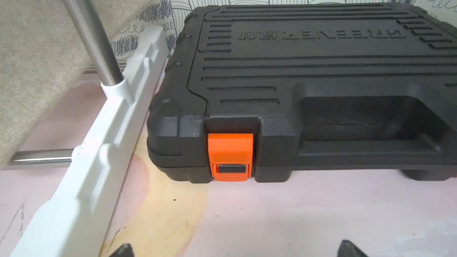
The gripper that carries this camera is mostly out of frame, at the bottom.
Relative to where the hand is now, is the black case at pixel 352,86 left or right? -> right
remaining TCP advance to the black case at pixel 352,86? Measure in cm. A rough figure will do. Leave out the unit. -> 13
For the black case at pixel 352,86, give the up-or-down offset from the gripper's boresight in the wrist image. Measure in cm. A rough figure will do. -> 4 up
